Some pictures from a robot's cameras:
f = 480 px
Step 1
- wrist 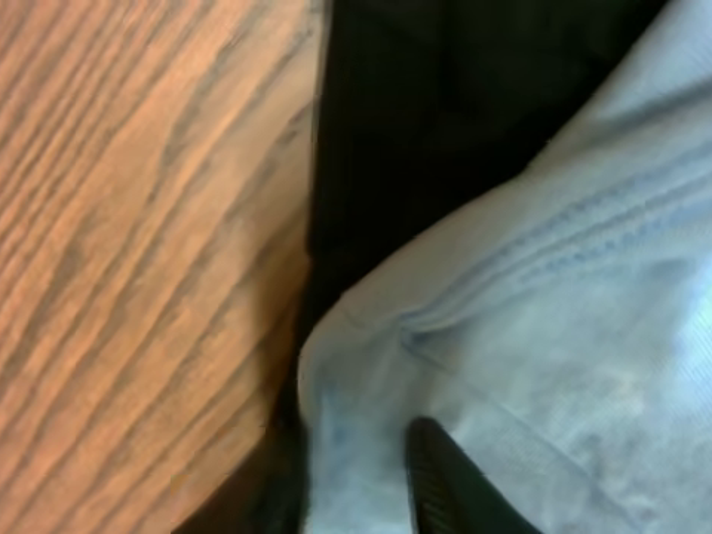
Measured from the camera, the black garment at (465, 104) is 8.9 centimeters away.
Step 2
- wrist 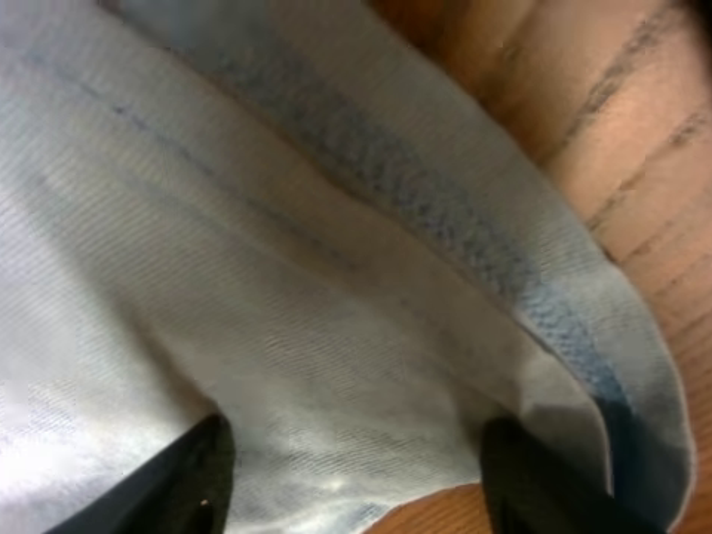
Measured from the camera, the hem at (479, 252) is 6.6 centimeters away.
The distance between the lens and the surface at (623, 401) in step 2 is 8.5 centimeters.
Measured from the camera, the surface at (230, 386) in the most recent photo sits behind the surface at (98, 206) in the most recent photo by 2.0 centimeters.
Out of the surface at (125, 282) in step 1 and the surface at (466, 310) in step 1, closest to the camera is the surface at (466, 310) in step 1.
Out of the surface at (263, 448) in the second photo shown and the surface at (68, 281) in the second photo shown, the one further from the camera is the surface at (263, 448) in the second photo shown.
